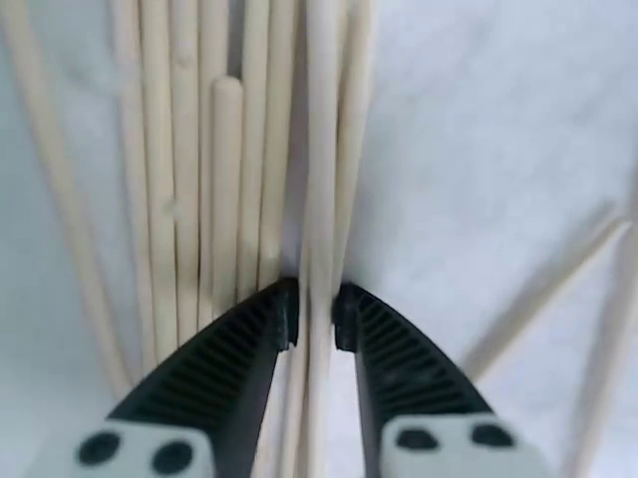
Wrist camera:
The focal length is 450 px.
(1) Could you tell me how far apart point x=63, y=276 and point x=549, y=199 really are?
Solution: Roughly 13.6 cm in a straight line.
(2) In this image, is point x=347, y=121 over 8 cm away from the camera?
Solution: Yes
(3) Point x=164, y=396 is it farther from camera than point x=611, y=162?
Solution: No
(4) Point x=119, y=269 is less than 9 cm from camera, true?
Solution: No
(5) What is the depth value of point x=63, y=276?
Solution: Somewhere near 13.2 cm.
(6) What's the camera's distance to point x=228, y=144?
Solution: 11.1 cm or so.
